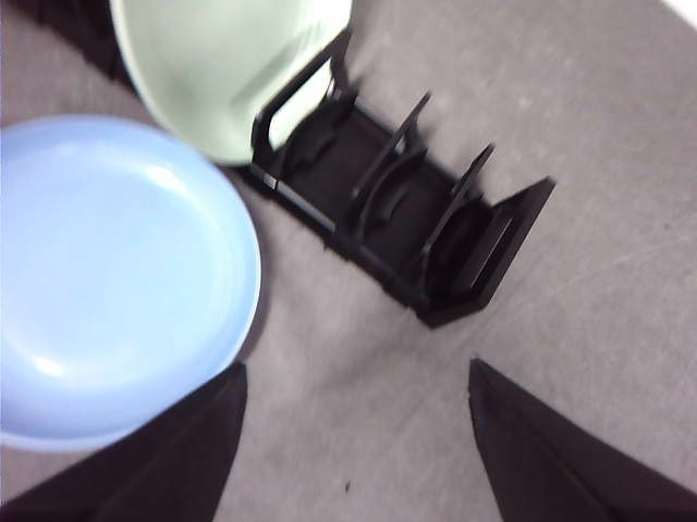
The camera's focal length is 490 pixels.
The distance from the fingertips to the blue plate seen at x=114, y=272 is 0.252 metres.
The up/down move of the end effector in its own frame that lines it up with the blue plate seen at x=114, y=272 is 0.051 metres down.
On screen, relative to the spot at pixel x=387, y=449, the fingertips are higher.
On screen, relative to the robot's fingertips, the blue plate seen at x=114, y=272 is higher.
